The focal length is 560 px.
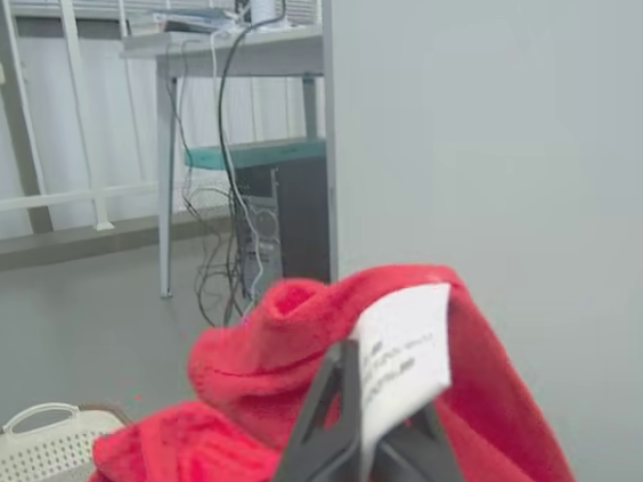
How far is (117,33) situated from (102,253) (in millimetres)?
846

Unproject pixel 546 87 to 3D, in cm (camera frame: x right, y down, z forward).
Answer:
(24.5, -16.8, 61.8)

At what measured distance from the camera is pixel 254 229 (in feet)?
5.623

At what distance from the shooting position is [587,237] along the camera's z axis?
605 mm

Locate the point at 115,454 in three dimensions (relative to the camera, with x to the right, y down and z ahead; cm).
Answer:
(-11.2, 11.6, 30.0)

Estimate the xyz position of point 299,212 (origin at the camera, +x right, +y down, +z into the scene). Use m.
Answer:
(-0.071, -0.086, 1.783)

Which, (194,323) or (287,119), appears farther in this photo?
(287,119)

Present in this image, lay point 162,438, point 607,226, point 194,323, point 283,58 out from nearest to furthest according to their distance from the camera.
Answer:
point 162,438 < point 607,226 < point 283,58 < point 194,323

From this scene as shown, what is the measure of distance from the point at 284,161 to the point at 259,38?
1.981 ft

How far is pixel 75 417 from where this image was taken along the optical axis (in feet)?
3.198

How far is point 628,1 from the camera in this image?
53.6 cm

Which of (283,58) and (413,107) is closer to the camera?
(413,107)

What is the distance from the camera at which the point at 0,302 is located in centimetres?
205.5

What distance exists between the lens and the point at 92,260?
2.427m

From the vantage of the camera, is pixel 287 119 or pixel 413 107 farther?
pixel 287 119

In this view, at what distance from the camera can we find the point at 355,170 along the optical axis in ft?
2.955

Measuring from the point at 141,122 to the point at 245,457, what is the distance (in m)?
2.251

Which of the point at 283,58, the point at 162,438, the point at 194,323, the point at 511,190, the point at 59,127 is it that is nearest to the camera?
the point at 162,438

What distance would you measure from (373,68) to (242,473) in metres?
0.656

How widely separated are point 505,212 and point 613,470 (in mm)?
336

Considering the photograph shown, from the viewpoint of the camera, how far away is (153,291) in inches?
80.67

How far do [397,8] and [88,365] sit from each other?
1277mm

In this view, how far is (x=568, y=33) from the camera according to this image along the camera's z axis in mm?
590
